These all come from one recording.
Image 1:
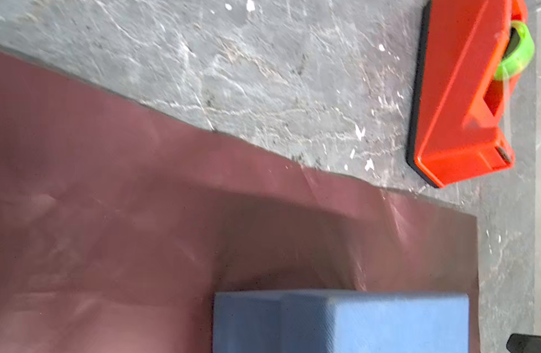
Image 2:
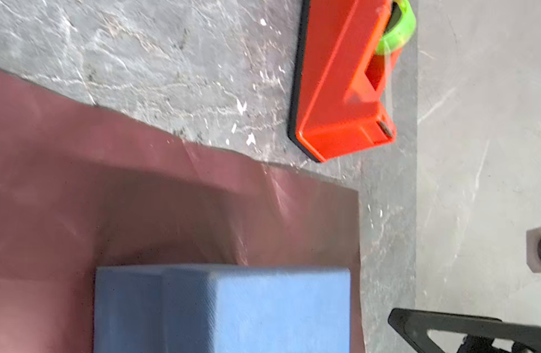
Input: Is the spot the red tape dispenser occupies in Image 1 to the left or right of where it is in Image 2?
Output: right
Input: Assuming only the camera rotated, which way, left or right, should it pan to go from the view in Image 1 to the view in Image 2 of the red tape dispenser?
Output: right
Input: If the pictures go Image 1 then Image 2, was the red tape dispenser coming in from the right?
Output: yes
